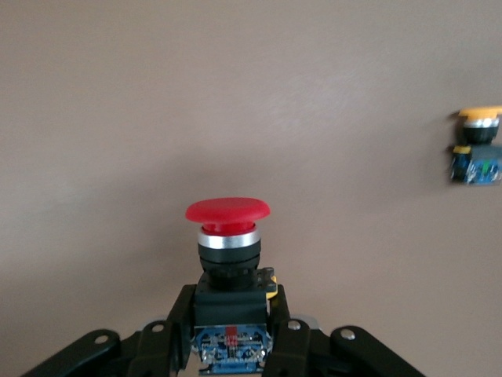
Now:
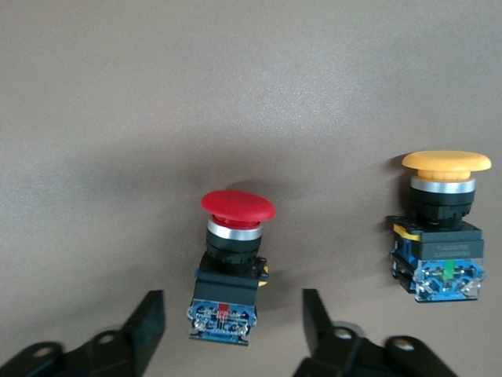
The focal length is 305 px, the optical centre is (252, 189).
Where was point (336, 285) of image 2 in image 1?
[420, 185]
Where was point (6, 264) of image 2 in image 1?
[240, 173]
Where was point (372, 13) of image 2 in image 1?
[444, 37]
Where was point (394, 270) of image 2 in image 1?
[452, 175]
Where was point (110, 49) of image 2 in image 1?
[308, 56]
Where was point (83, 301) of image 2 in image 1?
[280, 194]
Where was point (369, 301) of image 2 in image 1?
[437, 194]
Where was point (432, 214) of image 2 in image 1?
[476, 138]
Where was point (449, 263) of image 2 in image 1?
[485, 163]
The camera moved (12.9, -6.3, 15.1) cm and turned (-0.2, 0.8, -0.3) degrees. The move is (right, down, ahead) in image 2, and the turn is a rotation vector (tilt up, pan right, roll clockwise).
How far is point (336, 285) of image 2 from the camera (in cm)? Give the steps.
In image 1: (420, 185)
Lens distortion: small
With the camera's turn undone = (420, 185) rotated by (0.2, -0.8, 0.3) degrees = (415, 185)
Shift in y = 185 − 285 = -100 px
Pixels from centre = 185 − 189 = -4 px
Depth = (focal length × move down − pixels from centre × move ahead) / shift = (305 × (-6.3) − (-4) × 15.1) / (-100) = (-1921.5 − (-60.4)) / (-100) = -1861.1 / (-100) = 18.6 cm
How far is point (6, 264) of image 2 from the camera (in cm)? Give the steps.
In image 1: (240, 173)
Lens distortion: small
With the camera's turn undone = (240, 173) rotated by (0.2, -0.8, 0.3) degrees = (236, 172)
Shift in x = 236 − 6 = 230 px
Pixels from centre = 236 − 252 = -16 px
Depth = (focal length × move right − pixels from centre × move ahead) / shift = (305 × 12.9 − (-16) × 15.1) / 230 = (3934.5 − (-241.6)) / 230 = 4176.1 / 230 = 18.2 cm
